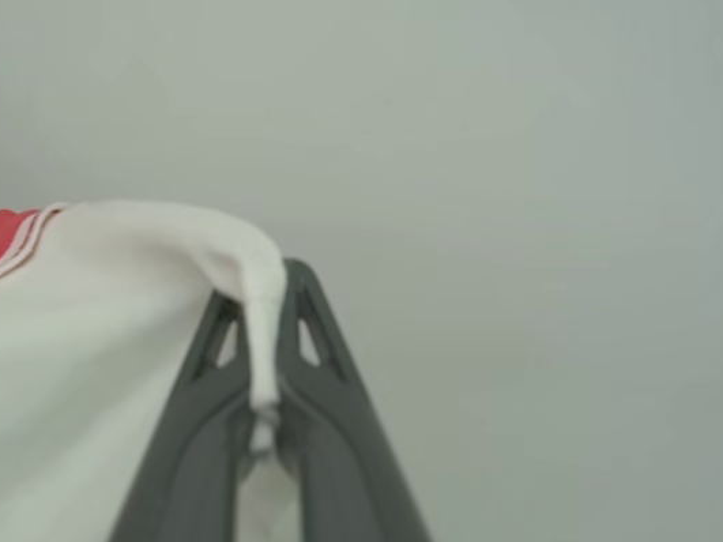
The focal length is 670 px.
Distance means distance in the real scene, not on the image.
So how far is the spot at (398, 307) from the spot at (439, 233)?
roughly 56 millimeters
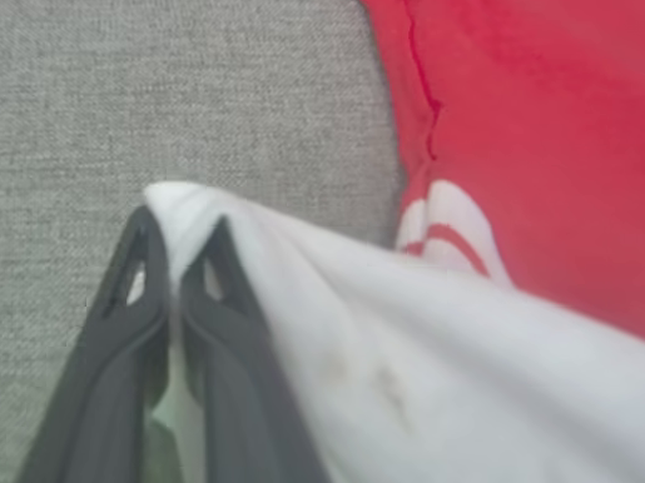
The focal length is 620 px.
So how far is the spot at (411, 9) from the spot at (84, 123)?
roughly 83 millimeters
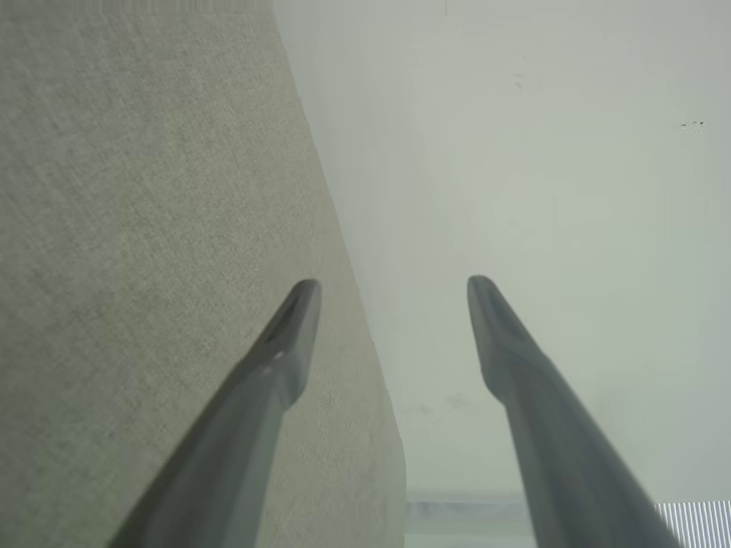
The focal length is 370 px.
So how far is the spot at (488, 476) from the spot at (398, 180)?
roughly 927 millimeters
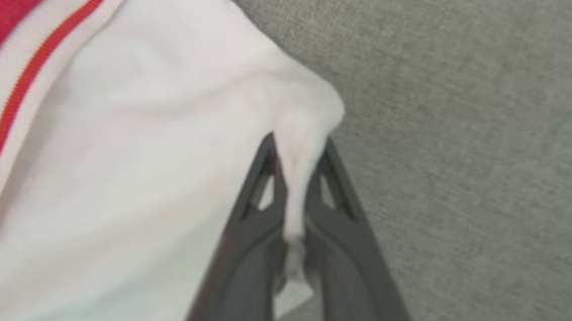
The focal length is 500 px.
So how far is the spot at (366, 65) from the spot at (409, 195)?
roughly 41 millimeters
